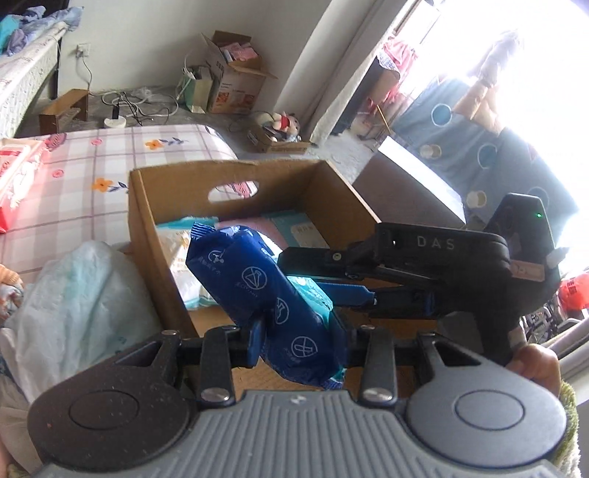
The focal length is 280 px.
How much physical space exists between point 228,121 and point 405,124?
1.596 metres

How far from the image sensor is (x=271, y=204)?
435 mm

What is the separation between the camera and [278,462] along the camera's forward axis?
40 mm

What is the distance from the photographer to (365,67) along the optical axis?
132.0 cm

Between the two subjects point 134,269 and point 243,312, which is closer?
point 243,312

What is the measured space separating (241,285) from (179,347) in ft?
0.151

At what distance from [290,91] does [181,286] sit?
4.973ft

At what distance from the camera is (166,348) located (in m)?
0.081

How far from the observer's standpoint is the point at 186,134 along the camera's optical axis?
50.2 cm

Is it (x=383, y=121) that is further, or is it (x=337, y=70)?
(x=383, y=121)

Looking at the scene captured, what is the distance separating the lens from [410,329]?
34.0cm

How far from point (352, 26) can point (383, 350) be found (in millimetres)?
1725

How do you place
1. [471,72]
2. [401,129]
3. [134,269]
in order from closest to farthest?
[134,269], [471,72], [401,129]

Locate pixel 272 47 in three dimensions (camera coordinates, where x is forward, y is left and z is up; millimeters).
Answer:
(1369, 153, 1274)

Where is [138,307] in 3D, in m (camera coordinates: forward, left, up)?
(0.181, 0.120, -0.042)

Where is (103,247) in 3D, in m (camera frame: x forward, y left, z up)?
(0.200, 0.172, 0.003)

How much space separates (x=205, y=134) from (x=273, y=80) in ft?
3.937

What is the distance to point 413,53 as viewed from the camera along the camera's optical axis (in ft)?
6.236

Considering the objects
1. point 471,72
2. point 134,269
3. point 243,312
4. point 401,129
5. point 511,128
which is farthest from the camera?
point 401,129

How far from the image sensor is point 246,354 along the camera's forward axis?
92 mm

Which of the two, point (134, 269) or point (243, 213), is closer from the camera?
point (134, 269)

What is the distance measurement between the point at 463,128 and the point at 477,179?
0.439 metres

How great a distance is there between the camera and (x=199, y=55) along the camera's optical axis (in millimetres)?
1406
